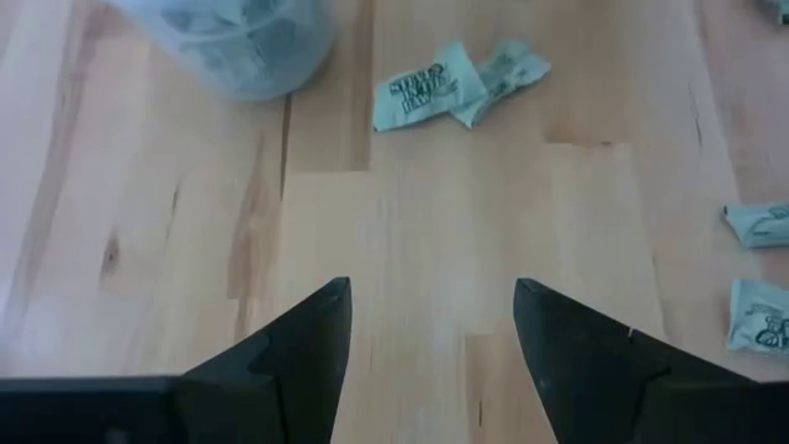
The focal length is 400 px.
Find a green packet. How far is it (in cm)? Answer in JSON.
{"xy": [425, 91], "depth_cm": 20.1}
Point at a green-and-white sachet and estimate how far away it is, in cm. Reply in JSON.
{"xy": [757, 221], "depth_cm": 17.8}
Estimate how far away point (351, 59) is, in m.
0.22
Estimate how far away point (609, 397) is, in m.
0.07
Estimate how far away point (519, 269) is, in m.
0.18
